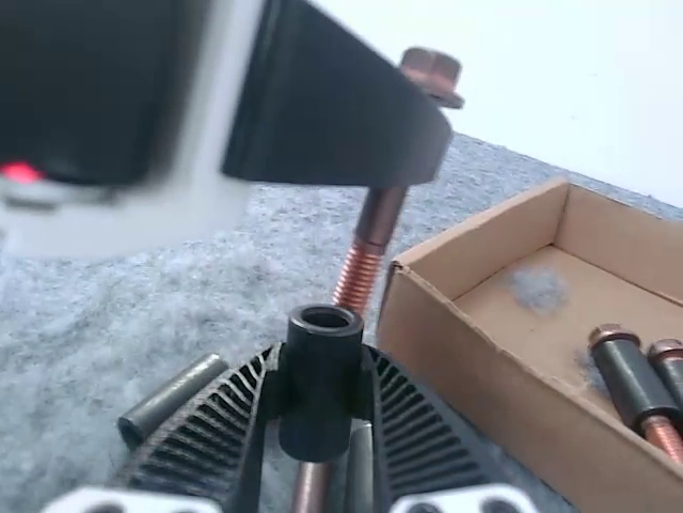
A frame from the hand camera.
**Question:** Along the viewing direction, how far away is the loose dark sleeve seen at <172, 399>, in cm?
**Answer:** 14.9

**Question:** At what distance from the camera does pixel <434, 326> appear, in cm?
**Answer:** 16.8

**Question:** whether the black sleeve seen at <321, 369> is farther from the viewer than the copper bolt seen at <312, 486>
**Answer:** No

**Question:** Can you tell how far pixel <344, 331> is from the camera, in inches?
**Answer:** 4.3

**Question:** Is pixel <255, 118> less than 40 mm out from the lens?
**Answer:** No

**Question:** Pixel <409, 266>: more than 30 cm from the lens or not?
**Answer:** No

